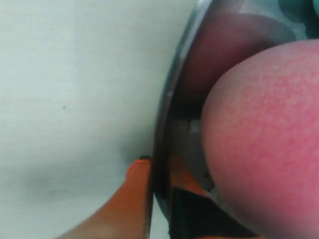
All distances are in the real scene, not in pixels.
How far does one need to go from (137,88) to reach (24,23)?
0.203ft

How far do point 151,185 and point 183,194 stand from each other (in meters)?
0.012

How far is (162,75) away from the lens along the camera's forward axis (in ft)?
0.476

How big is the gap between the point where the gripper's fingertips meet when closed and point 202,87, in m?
0.048

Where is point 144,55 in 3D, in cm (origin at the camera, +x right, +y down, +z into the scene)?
(-0.8, -3.0, 13.6)

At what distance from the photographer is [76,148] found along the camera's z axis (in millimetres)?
132

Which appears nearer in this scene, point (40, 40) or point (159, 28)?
point (40, 40)

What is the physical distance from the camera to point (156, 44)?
0.452 feet

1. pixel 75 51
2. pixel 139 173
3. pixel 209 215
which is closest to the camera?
pixel 209 215

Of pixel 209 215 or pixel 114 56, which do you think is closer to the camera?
pixel 209 215

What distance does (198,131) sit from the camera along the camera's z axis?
134mm

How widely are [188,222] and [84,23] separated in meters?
0.097

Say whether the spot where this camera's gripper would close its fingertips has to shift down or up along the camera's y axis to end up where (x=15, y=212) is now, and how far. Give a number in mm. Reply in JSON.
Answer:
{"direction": "down", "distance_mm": 21}

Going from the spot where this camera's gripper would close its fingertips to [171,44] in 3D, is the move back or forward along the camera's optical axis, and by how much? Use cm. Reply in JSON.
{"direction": "forward", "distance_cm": 2.2}

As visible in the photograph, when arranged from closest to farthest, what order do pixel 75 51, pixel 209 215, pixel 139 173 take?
pixel 209 215
pixel 139 173
pixel 75 51

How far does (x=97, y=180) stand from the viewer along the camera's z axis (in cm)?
14.4

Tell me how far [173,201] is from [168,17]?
0.325 feet

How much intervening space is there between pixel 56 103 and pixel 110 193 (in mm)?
65

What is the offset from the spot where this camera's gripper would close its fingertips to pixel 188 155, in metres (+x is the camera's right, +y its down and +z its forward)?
(0.015, -0.006, 0.016)

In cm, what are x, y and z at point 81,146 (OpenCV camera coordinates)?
(-4.1, 2.1, 13.3)

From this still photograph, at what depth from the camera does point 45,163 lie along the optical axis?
126mm

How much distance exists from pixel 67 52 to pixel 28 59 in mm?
17

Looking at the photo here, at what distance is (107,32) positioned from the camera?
0.402 ft

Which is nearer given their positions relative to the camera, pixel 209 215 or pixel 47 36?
pixel 209 215

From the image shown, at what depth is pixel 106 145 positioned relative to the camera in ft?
0.459

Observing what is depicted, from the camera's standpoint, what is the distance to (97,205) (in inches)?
5.79

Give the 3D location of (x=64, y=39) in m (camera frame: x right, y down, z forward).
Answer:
(-0.044, -0.032, 0.114)
